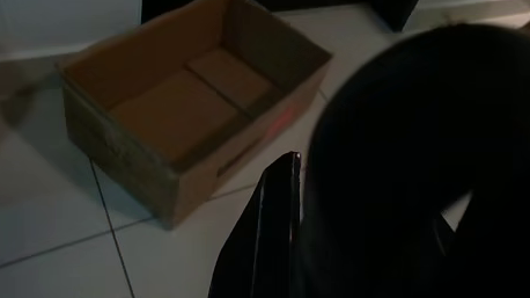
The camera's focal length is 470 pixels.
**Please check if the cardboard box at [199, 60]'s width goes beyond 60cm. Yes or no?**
No.

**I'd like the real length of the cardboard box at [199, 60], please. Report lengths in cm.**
Somewhere around 48.1cm.

